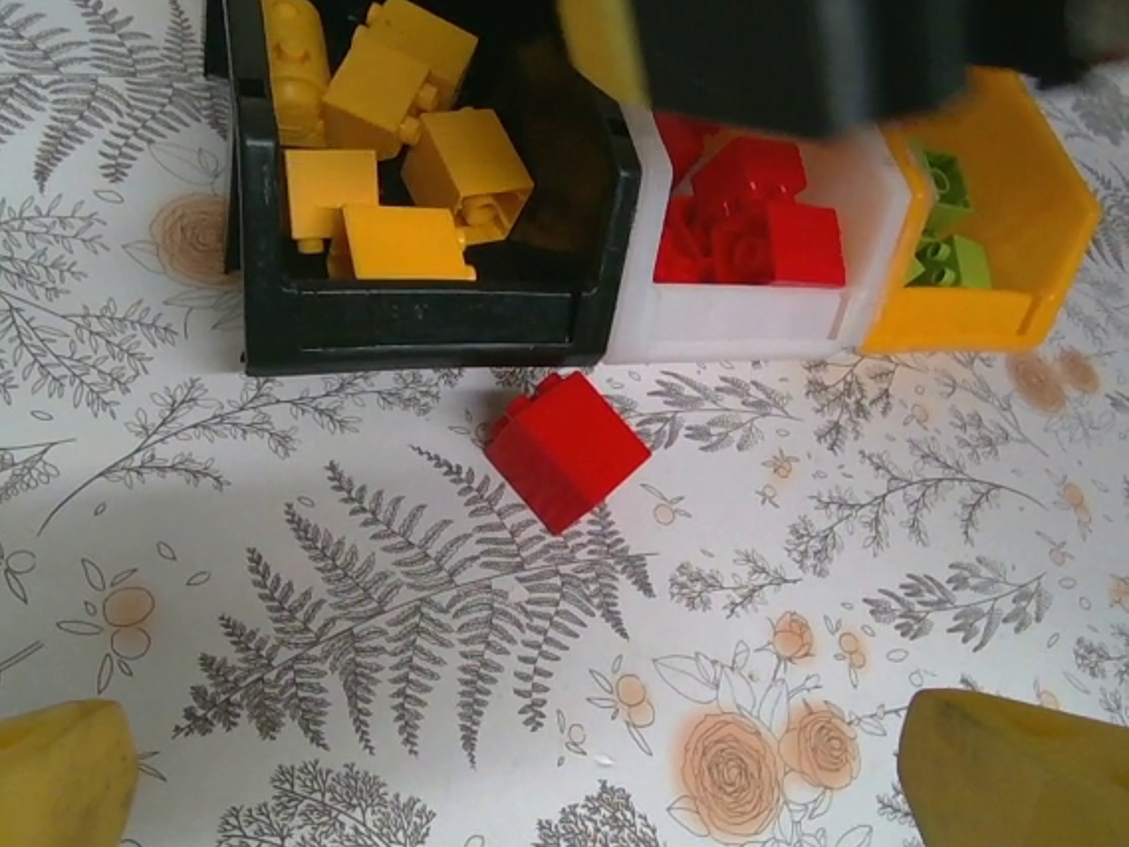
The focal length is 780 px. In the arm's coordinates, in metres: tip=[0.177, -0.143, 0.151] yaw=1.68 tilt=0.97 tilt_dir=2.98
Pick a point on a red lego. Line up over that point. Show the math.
Red lego: at (562, 445)
Where the gripper would land: (328, 789)
Error right in the picture ≈ 0.058 m
Error up in the picture ≈ 0.100 m
Picture right, in the arm's axes = (cos(yaw), sin(yaw)) = (cos(1.68), sin(1.68)) = (-0.109, 0.994)
Picture up, in the arm's axes = (-sin(yaw), cos(yaw)) = (-0.994, -0.109)
Move = error right × picture right + error up × picture up = 0.058 × (-0.109, 0.994) + 0.100 × (-0.994, -0.109) = (-0.106, 0.047) m
Target = tip + move = (0.177, -0.143) + (-0.106, 0.047) = (0.071, -0.096) m
Distance to move = √((-0.106)² + 0.047²) = 0.116 m
Lined up to begin with (within 0.02 m)? 0.116 ≥ 0.02, so no
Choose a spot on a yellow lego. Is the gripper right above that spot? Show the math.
Yellow lego: at (465, 169)
Where the gripper would land: (328, 789)
Error right in the picture ≈ 0.023 m
Error up in the picture ≈ 0.202 m
Picture right, in the arm's axes = (cos(yaw), sin(yaw)) = (cos(1.68), sin(1.68)) = (-0.109, 0.994)
Picture up, in the arm's axes = (-sin(yaw), cos(yaw)) = (-0.994, -0.109)
Move = error right × picture right + error up × picture up = 0.023 × (-0.109, 0.994) + 0.202 × (-0.994, -0.109) = (-0.203, 0.001) m
Target = tip + move = (0.177, -0.143) + (-0.203, 0.001) = (-0.026, -0.142) m
Distance to move = √((-0.203)² + 0.001²) = 0.203 m
Lined up (within 0.02 m)? 0.203 ≥ 0.02, so no
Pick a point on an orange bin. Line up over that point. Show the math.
Orange bin: at (1034, 219)
Where the gripper would land: (328, 789)
Error right in the picture ≈ 0.289 m
Error up in the picture ≈ 0.240 m
Picture right, in the arm's axes = (cos(yaw), sin(yaw)) = (cos(1.68), sin(1.68)) = (-0.109, 0.994)
Picture up, in the arm's axes = (-sin(yaw), cos(yaw)) = (-0.994, -0.109)
Move = error right × picture right + error up × picture up = 0.289 × (-0.109, 0.994) + 0.240 × (-0.994, -0.109) = (-0.270, 0.261) m
Target = tip + move = (0.177, -0.143) + (-0.270, 0.261) = (-0.093, 0.118) m
Distance to move = √((-0.270)² + 0.261²) = 0.376 m
Lined up to begin with (within 0.02 m)? 0.376 ≥ 0.02, so no
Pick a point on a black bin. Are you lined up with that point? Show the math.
Black bin: at (540, 302)
Where the gripper would land: (328, 789)
Error right in the picture ≈ 0.047 m
Error up in the picture ≈ 0.143 m
Picture right, in the arm's axes = (cos(yaw), sin(yaw)) = (cos(1.68), sin(1.68)) = (-0.109, 0.994)
Picture up, in the arm's axes = (-sin(yaw), cos(yaw)) = (-0.994, -0.109)
Move = error right × picture right + error up × picture up = 0.047 × (-0.109, 0.994) + 0.143 × (-0.994, -0.109) = (-0.147, 0.031) m
Target = tip + move = (0.177, -0.143) + (-0.147, 0.031) = (0.030, -0.112) m
Distance to move = √((-0.147)² + 0.031²) = 0.150 m
Lined up (within 0.02 m)? 0.150 ≥ 0.02, so no
